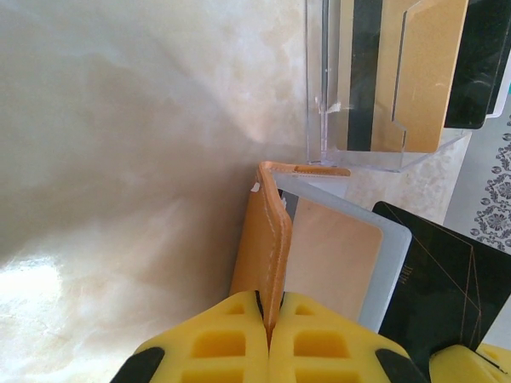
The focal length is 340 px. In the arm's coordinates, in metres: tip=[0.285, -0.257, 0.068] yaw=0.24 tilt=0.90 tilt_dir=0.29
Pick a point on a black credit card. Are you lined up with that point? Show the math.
Black credit card: pixel (443, 277)
Where the gripper would land if lowered vertically: (156, 244)
Error right in the image ~ 0.064 m
Error up in the image ~ -0.011 m
Image right, in the arm's axes = (cos(yaw), sin(yaw)) = (cos(0.24), sin(0.24)) = (0.971, 0.238)
Image up, in the arm's axes = (-sin(yaw), cos(yaw)) = (-0.238, 0.971)
Move = error right * image right + error up * image up = 0.064 * (0.971, 0.238) + (-0.011) * (-0.238, 0.971) = (0.065, 0.005) m
New position = tip + move = (0.285, -0.257) + (0.065, 0.005) = (0.350, -0.252) m
Length of the move = sqrt(0.065**2 + 0.005**2) = 0.065 m
Lined up (within 0.02 m)? 0.065 >= 0.02, so no
